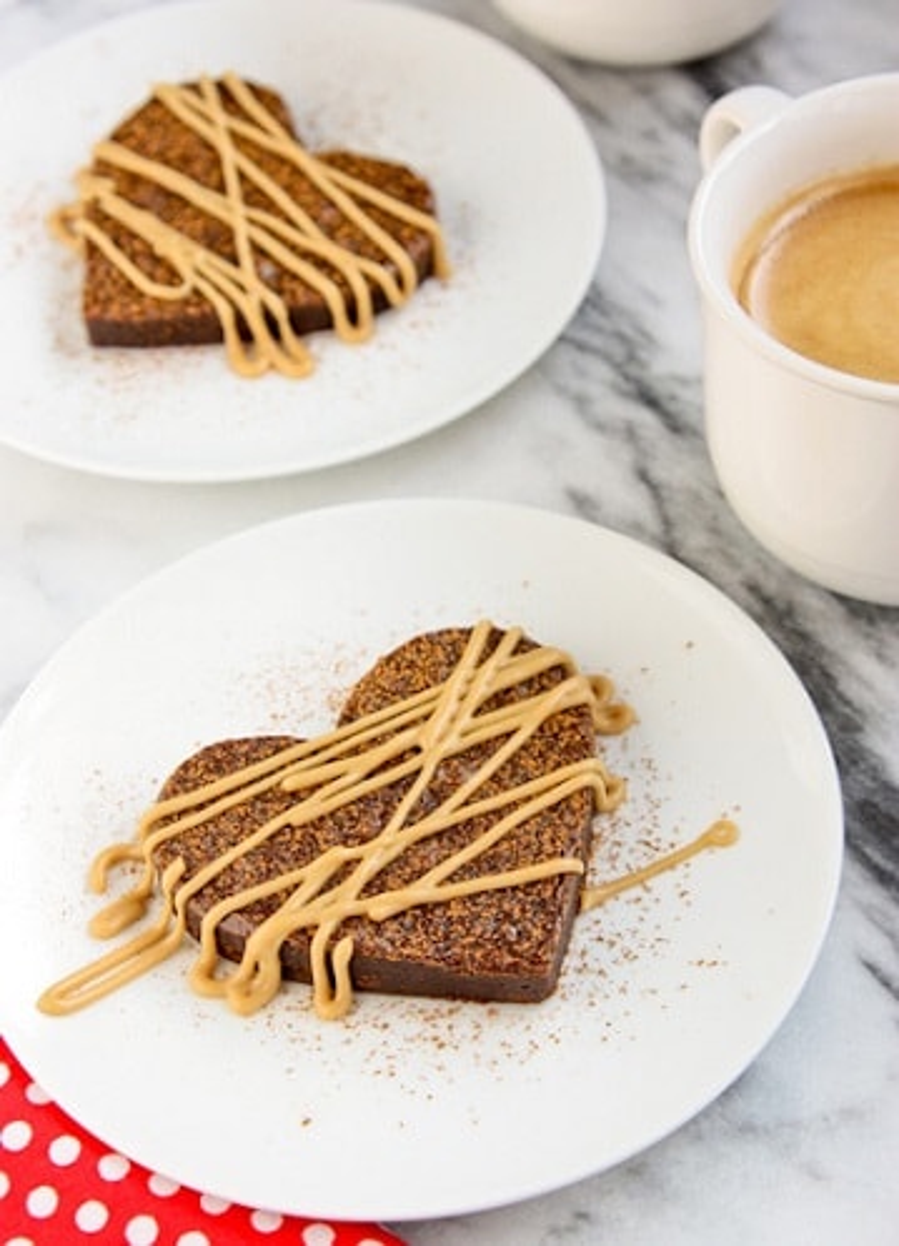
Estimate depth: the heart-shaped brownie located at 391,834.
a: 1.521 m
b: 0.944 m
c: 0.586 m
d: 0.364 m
c: 0.586 m
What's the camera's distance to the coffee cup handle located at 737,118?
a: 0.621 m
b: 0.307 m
a: 0.621 m
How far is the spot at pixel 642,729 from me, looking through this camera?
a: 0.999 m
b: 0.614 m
b: 0.614 m
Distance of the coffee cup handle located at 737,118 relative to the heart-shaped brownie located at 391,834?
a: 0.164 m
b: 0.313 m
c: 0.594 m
a: 0.164 m
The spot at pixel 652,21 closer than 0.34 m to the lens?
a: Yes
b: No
b: No
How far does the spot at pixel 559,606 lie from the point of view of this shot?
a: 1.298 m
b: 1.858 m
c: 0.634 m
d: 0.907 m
c: 0.634 m
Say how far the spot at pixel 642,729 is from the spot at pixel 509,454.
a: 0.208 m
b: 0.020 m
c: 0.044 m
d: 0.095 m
d: 0.095 m
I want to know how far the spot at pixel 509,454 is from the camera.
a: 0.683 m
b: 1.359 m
a: 0.683 m
